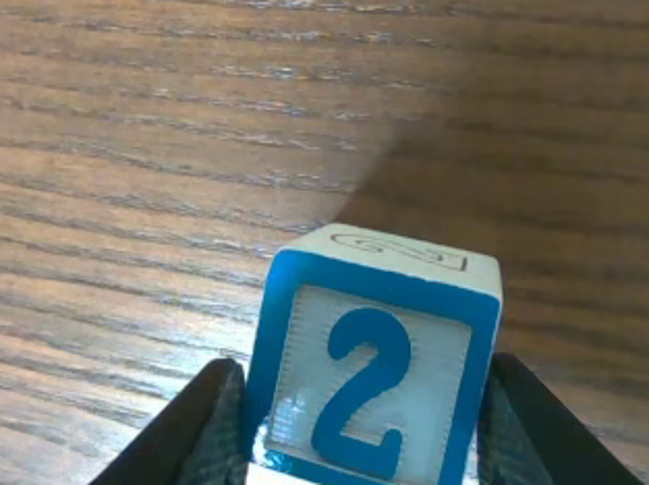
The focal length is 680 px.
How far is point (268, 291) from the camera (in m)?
0.085
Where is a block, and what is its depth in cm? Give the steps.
Location: (380, 318)
Opposite edges: (255, 338), (481, 391)
Size in pixels = √((481 − 255)² + (391 − 338)²) = 232 px
Real size ≈ 2.9 cm
Distance from the camera = focal length × real size ÷ size in pixels = 680 × 2.9 ÷ 232 = 8.5 cm
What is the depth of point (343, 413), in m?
0.083
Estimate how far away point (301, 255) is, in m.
0.084
